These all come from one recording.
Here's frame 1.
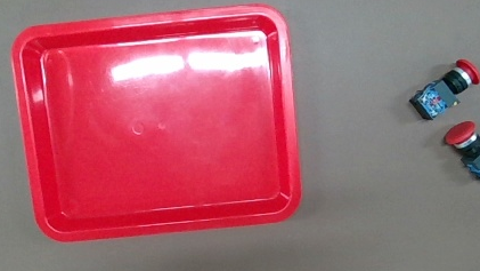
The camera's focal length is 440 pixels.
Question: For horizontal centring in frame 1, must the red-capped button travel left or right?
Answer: left

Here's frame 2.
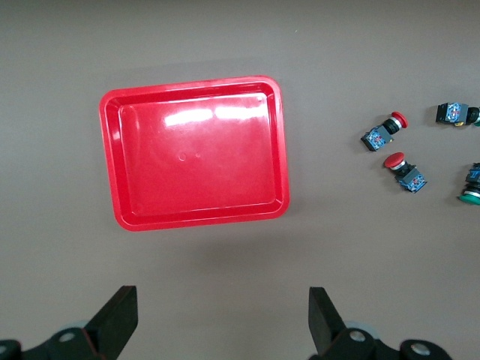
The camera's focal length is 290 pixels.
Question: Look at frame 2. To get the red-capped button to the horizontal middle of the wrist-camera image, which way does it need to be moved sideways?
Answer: left

